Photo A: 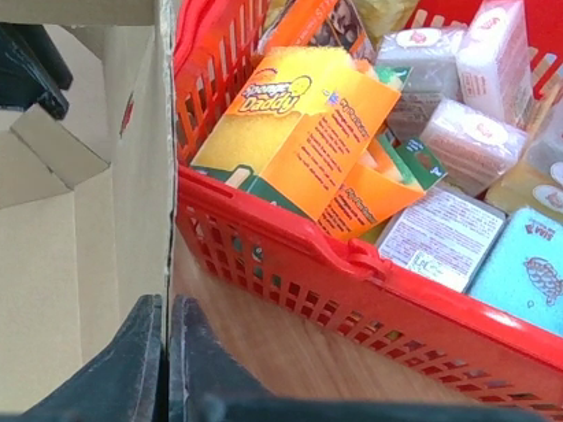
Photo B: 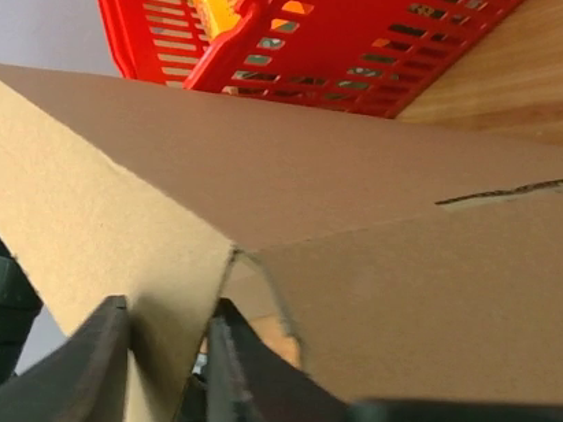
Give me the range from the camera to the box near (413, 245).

5.9 inches

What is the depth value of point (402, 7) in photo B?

16.6 inches

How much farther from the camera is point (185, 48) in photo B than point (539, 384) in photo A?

7.2 inches

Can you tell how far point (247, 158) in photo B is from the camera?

7.4 inches

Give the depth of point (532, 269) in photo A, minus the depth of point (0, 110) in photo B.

8.4 inches

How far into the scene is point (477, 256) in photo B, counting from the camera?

6.6 inches

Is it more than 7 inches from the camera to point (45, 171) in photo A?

Yes

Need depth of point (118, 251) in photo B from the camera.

5.9 inches

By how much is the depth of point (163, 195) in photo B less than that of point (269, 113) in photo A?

10.1 inches

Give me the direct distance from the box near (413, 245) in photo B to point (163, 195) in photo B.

2.4 inches

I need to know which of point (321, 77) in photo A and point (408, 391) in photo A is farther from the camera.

Point (408, 391) in photo A

